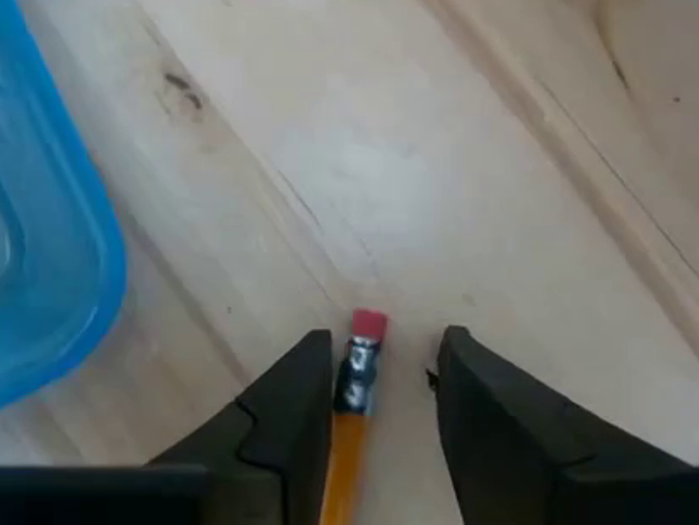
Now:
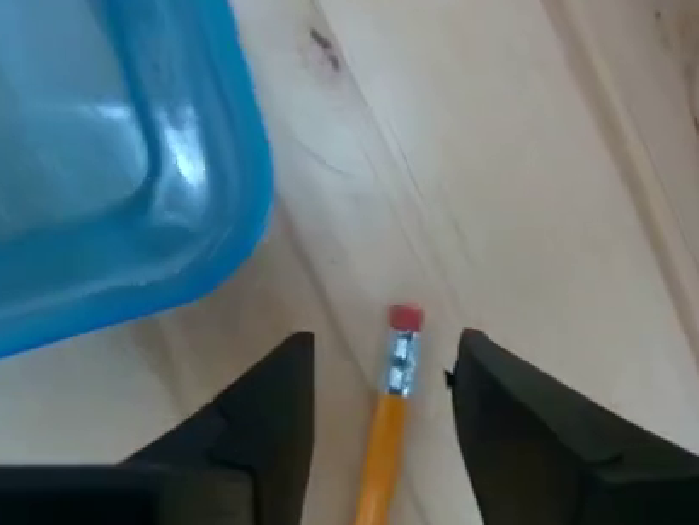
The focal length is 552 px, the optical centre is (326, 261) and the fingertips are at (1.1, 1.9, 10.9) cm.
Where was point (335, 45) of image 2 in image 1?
[192, 84]
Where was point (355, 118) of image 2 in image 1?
[228, 156]
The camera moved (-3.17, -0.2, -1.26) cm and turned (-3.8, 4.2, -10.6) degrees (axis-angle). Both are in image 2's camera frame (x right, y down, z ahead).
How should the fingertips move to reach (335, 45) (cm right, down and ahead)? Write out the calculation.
Match in image 1: (192, 84)
Lens distortion: small
With the camera's turn undone = (192, 84) rotated by (3.8, -4.2, 10.6) degrees = (185, 12)
Disparity in x = 185 - 335 = -150 px
Pixels from centre = 185 - 326 = -141 px
Depth = (focal length * move right - pixels from centre * move ahead) / disparity = (552 * (-3.17) - (-141) * (-1.26)) / (-150) = (-1749.84 - 177.66) / (-150) = -1927.5 / (-150) = 12.8 cm
Right of the camera = (x - centre x) * depth / focal length = (335 - 326) * 12.8 / 552 = 0.2 cm
Down from the camera = (y - centre y) * depth / focal length = (45 - 261) * 12.8 / 552 = -5.0 cm
Offset = (right, down, depth) - fingertips = (0.2, -5.0, 12.8) - (1.1, 1.9, 10.9) = (-0.9, -6.9, 1.9) cm
Would closing now pinch that exact spot? no
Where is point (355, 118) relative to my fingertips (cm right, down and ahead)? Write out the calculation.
Match in image 1: (228, 156)
Lens distortion: small
With the camera's turn undone = (228, 156) rotated by (3.8, -4.2, 10.6) degrees = (209, 95)
Disparity in x = 209 - 355 = -146 px
Pixels from centre = 209 - 326 = -117 px
Depth = (focal length * move right - pixels from centre * move ahead) / disparity = (552 * (-3.17) - (-117) * (-1.26)) / (-146) = (-1749.84 - 147.42) / (-146) = -1897.26 / (-146) = 13.0 cm
Right of the camera = (x - centre x) * depth / focal length = (355 - 326) * 13.0 / 552 = 0.7 cm
Down from the camera = (y - centre y) * depth / focal length = (118 - 261) * 13.0 / 552 = -3.4 cm
Offset = (right, down, depth) - fingertips = (0.7, -3.4, 13.0) - (1.1, 1.9, 10.9) = (-0.4, -5.3, 2.1) cm
Would closing now pinch that exact spot? no
